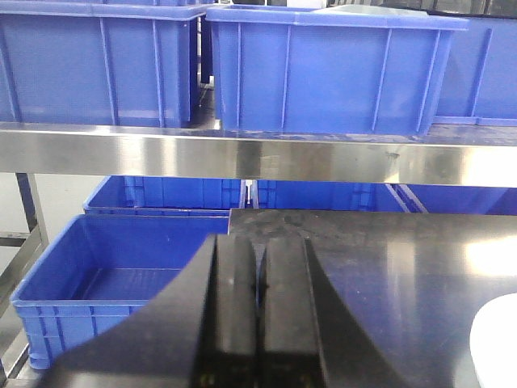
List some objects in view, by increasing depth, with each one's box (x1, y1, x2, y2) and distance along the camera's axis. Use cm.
metal shelf: [229, 209, 517, 388], 42.4 cm
metal shelf: [0, 91, 517, 187], 53.0 cm
blue plastic bin: [0, 0, 210, 127], 53.2 cm
blue plastic bin: [207, 6, 468, 134], 55.1 cm
blue plastic bin: [435, 18, 517, 125], 66.3 cm
blue plastic bin: [11, 215, 228, 369], 105.0 cm
blue plastic bin: [84, 176, 246, 217], 125.3 cm
blue plastic bin: [257, 180, 402, 212], 134.0 cm

